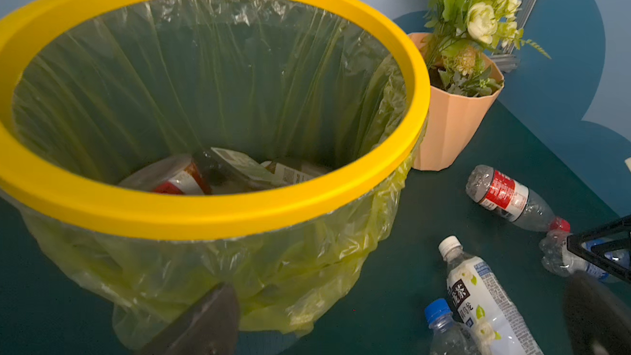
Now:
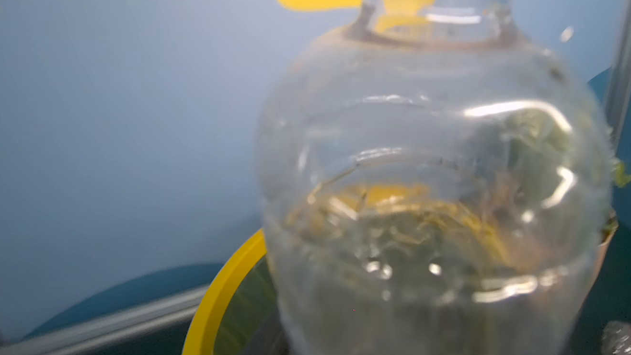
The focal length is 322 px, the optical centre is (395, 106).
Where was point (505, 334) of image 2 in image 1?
on the gripper
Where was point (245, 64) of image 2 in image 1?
out of view
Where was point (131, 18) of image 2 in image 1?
out of view
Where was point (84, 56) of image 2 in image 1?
out of view
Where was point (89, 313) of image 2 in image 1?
out of view
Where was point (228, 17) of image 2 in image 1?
out of view
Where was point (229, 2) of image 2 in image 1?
out of view
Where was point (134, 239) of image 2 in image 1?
out of view
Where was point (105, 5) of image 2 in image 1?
out of view
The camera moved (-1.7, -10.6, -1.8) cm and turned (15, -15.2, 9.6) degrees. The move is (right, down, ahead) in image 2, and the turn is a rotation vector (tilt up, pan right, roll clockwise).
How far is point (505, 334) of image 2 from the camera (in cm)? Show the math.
Match in image 1: it moves with the camera, so can't triangulate
Estimated depth ~ 7.4 cm
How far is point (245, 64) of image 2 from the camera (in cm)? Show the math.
Match in image 1: out of view, so can't triangulate
Estimated depth ~ 45.0 cm
